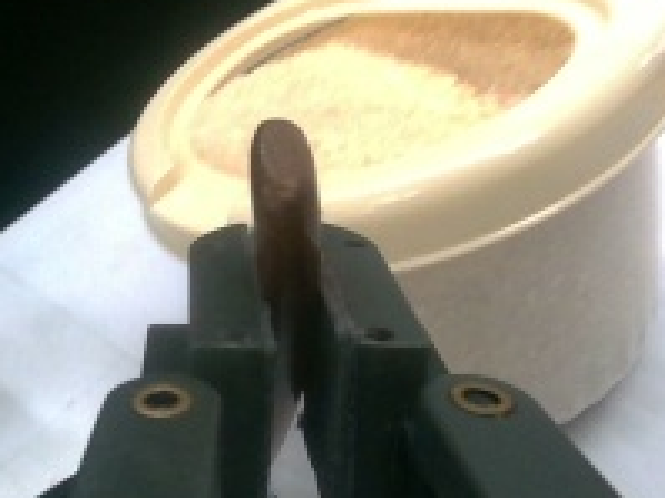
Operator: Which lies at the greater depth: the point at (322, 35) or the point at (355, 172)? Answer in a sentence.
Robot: The point at (322, 35) sits farther back.
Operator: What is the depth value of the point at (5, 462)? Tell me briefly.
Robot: Roughly 38.1 cm from the viewpoint.
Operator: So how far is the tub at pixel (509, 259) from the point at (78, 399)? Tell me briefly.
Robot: ~27.9 cm
